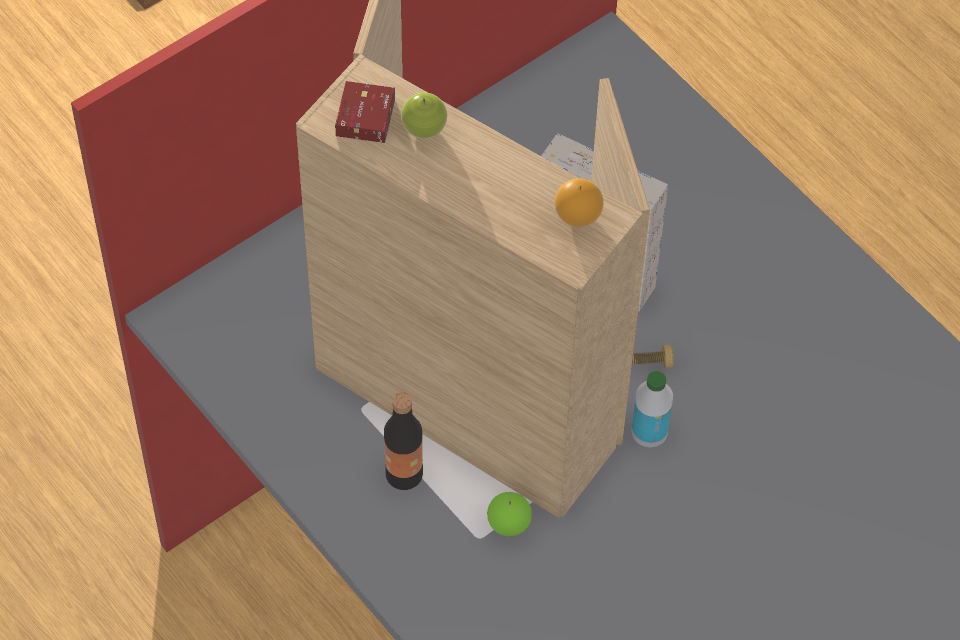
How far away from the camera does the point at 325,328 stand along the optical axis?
4.04 meters

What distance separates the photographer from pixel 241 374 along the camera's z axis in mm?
4165

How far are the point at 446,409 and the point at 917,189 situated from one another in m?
1.80

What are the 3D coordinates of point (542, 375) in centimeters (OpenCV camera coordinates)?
(9.2, 8.1, 371.2)

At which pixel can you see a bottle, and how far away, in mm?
(403, 445), 3933 mm

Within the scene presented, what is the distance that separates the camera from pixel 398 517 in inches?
158.48

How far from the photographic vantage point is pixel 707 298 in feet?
13.97

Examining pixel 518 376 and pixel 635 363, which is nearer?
pixel 518 376

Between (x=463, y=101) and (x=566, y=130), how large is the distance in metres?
0.19

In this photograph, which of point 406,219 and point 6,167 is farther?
point 6,167

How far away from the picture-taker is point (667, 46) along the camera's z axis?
18.470 feet

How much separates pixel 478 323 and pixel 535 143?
785 millimetres

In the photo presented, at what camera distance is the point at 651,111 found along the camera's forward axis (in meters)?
4.47

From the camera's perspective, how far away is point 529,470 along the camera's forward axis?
396.7 centimetres

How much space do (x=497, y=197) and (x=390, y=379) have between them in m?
0.57

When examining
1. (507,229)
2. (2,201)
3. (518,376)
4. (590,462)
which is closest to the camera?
(507,229)

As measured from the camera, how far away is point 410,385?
400.3 centimetres

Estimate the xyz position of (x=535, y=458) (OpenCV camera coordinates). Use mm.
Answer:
(86, 215, 3924)
